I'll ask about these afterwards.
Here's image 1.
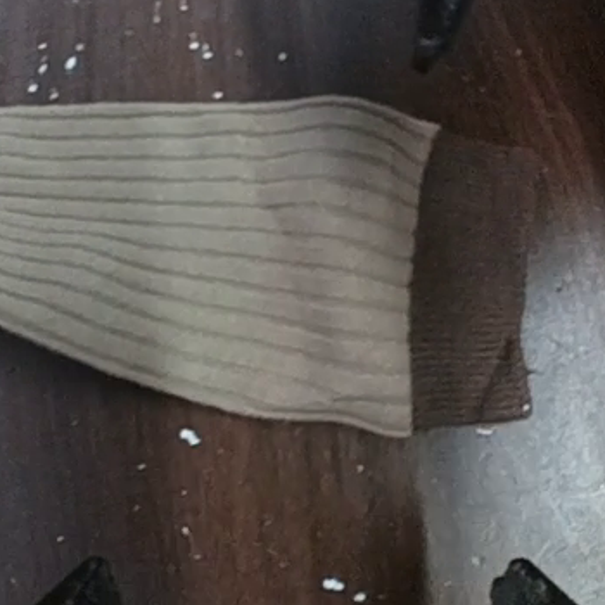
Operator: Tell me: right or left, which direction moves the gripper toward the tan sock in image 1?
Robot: left
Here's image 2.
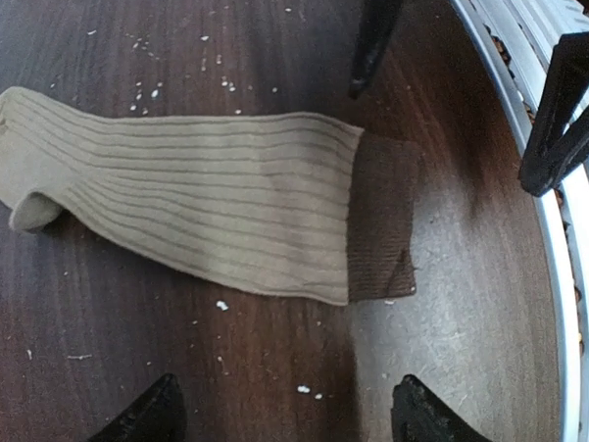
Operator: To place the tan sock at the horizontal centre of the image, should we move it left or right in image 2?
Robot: right
